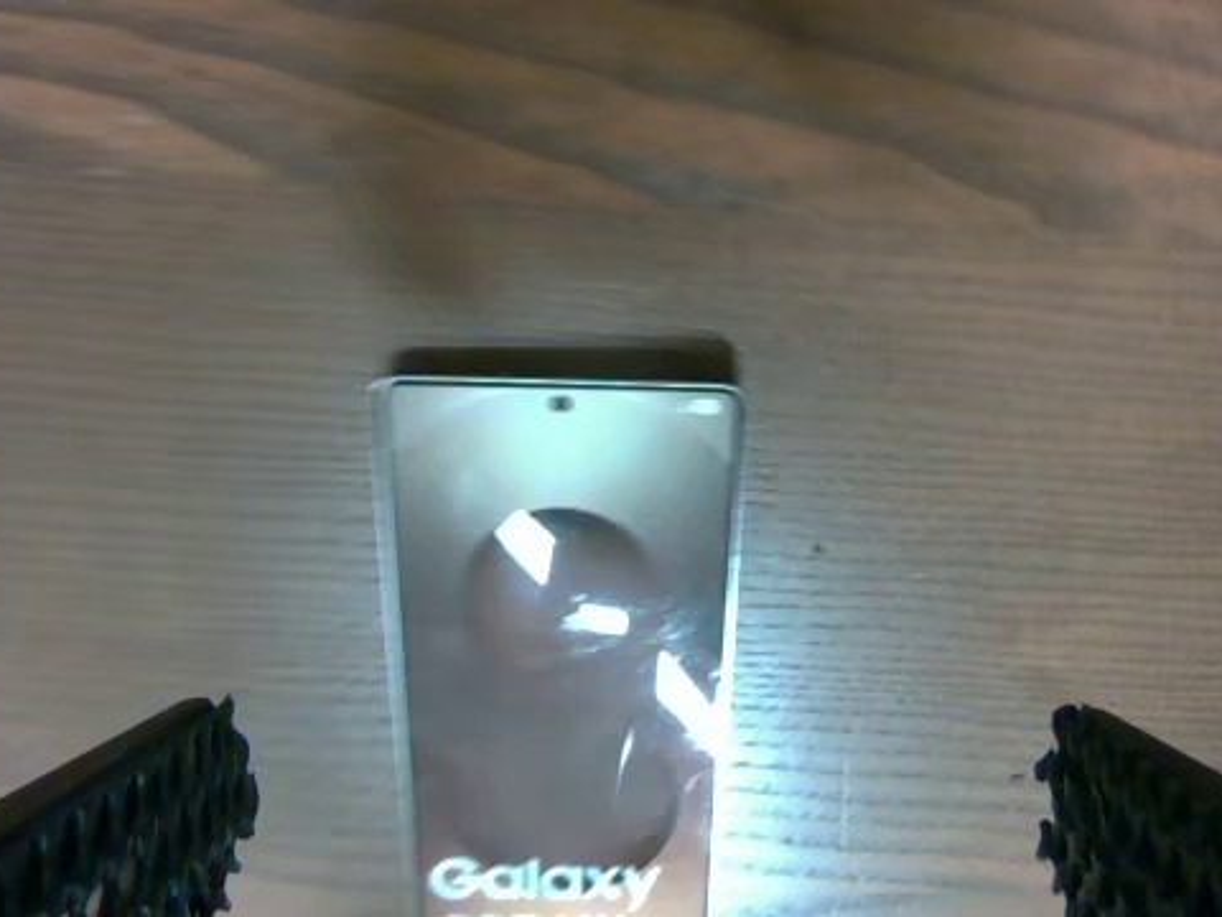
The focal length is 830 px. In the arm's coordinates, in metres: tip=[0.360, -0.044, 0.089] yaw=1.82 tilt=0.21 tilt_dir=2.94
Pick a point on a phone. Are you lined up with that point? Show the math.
Phone: at (551, 480)
Where the gripper would land: (620, 499)
Offset right in the picture ≈ -0.015 m
Offset up in the picture ≈ 0.005 m
Picture right, in the arm's axes = (cos(yaw), sin(yaw)) = (cos(1.82), sin(1.82)) = (-0.247, 0.969)
Picture up, in the arm's axes = (-sin(yaw), cos(yaw)) = (-0.969, -0.247)
Move = offset right × picture right + offset up × picture up = -0.015 × (-0.247, 0.969) + 0.005 × (-0.969, -0.247) = (-0.001, -0.016) m
Goal = tip + move = (0.360, -0.044) + (-0.001, -0.016) = (0.359, -0.060) m
Distance to move = √((-0.001)² + (-0.016)²) = 0.016 m
Lined up (within 0.02 m)? 0.016 < 0.02, so yes
